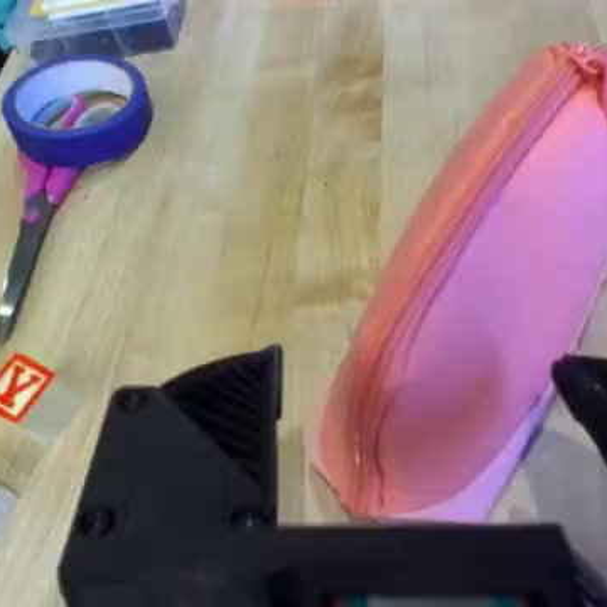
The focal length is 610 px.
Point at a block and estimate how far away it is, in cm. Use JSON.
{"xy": [26, 397], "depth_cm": 29.2}
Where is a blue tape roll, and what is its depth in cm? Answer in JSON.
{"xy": [105, 142], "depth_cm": 40.4}
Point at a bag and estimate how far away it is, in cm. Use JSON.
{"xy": [486, 289], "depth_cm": 21.9}
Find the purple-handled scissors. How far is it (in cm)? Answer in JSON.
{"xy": [48, 179], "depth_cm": 40.8}
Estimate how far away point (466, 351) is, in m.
0.214
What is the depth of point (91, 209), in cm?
40.0
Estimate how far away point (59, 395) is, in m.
0.302
